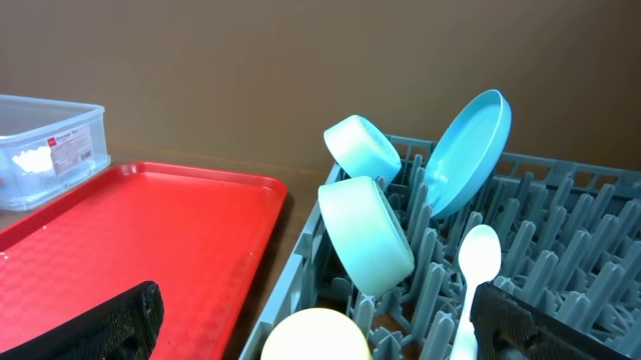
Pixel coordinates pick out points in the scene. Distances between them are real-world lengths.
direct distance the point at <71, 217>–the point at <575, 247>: 23.8 inches.
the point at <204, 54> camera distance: 22.6 inches.
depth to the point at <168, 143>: 26.1 inches.
